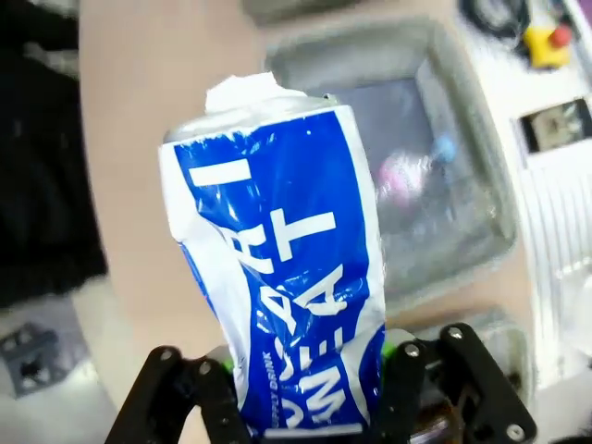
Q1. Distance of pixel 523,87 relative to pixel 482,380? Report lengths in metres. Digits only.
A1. 0.629

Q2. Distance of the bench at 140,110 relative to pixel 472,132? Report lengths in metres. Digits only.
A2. 0.451

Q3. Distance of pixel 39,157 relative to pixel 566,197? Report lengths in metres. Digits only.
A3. 0.924

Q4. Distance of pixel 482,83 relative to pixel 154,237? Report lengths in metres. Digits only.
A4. 0.605

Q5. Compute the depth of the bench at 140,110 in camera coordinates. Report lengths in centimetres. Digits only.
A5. 44.1

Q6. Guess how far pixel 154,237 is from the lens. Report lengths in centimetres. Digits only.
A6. 44.8

